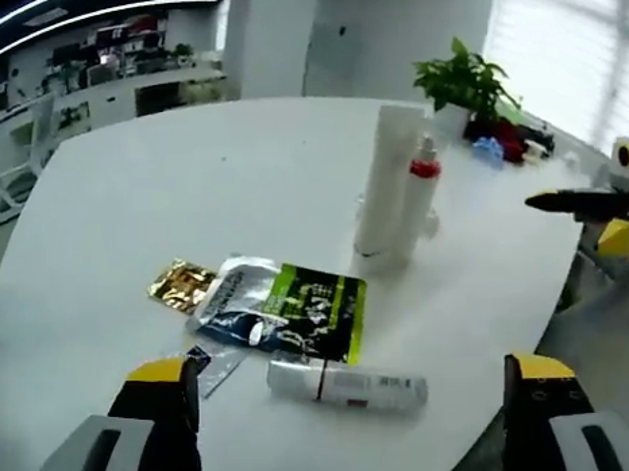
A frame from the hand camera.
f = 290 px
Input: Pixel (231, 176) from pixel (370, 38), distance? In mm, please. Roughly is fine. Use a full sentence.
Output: Measured point to point, pixel (231, 176) and pixel (370, 38) are 2817 millimeters apart.
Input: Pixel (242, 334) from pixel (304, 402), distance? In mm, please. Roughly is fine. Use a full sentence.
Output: Measured point to point, pixel (242, 334) and pixel (304, 402) are 83 millimeters apart.
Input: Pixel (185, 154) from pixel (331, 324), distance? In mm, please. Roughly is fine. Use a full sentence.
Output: Measured point to point, pixel (185, 154) and pixel (331, 324) are 492 millimeters apart.
